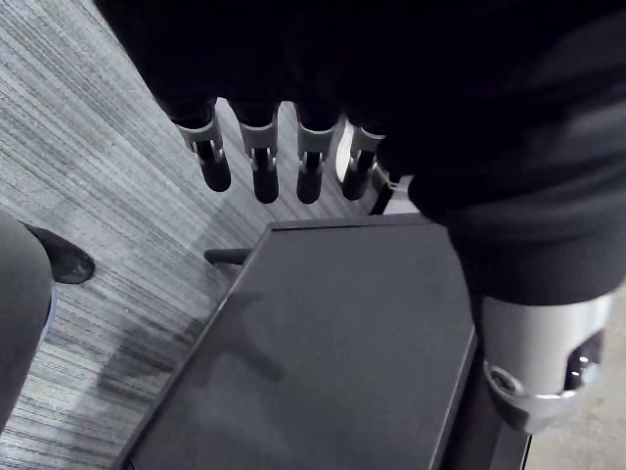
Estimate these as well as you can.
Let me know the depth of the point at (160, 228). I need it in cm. 58.4
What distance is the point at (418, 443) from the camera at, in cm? 19.2
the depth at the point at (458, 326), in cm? 21.9
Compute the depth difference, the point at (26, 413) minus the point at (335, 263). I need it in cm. 11.7
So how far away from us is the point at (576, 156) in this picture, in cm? 4.1
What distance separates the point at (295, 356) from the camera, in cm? 30.2
